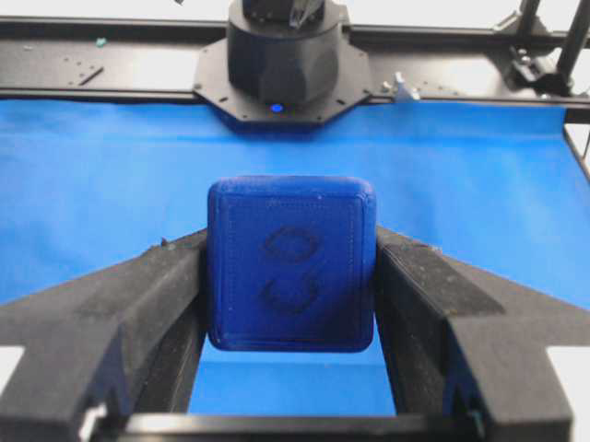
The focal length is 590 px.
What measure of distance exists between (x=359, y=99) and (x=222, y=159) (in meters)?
0.166

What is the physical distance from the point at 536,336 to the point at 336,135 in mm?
553

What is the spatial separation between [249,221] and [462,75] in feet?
2.188

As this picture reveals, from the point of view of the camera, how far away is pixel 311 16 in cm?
61.0

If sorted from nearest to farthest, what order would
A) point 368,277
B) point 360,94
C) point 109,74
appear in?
point 368,277 → point 360,94 → point 109,74

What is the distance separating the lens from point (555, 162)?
61.5 cm

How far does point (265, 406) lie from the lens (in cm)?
41.3

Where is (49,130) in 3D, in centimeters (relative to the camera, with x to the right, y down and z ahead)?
(-25.2, -9.3, 62.6)

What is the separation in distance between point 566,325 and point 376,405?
346 mm

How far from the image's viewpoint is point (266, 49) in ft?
1.962

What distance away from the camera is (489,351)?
8.8 centimetres

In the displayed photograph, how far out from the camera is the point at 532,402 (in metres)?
0.086

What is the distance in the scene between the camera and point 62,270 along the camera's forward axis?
496 mm

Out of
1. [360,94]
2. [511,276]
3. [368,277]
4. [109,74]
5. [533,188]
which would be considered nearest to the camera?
[368,277]

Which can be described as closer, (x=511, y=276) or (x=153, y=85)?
(x=511, y=276)

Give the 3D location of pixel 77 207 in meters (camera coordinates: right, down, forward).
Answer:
(-0.194, -0.009, 0.550)

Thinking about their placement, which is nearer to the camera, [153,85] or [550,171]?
[550,171]

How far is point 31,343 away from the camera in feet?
0.297

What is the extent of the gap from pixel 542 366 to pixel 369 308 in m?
0.053

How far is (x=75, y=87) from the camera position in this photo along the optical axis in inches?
26.13

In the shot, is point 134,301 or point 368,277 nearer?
point 134,301

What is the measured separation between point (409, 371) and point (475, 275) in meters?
0.028

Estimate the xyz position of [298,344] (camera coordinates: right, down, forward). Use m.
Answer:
(0.003, 0.030, 0.137)
